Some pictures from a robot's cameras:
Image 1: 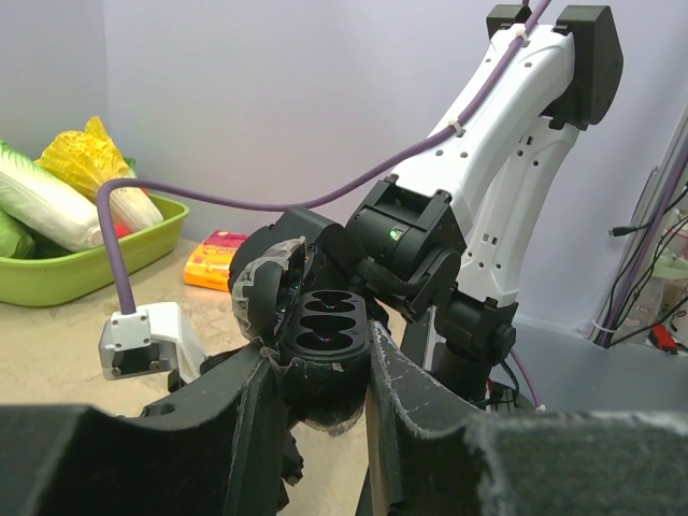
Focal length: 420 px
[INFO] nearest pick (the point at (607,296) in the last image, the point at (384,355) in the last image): The point at (384,355) in the last image
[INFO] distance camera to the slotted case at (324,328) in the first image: 0.122 m
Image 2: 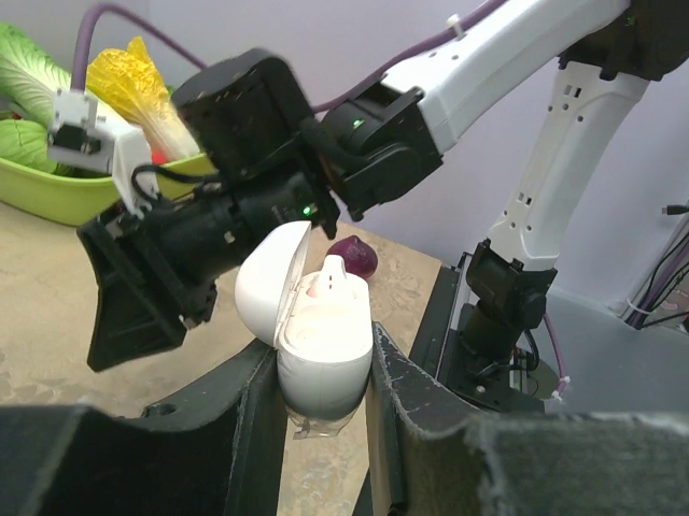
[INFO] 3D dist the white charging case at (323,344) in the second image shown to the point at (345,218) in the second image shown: 0.725 m
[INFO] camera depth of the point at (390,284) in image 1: 0.271 m
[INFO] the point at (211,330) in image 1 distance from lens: 0.577 m
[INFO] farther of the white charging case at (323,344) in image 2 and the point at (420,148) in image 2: The point at (420,148) in image 2
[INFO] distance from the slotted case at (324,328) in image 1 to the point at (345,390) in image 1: 0.024 m
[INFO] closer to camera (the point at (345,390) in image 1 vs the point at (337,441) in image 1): The point at (345,390) in image 1
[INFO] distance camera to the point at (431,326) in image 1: 0.697 m
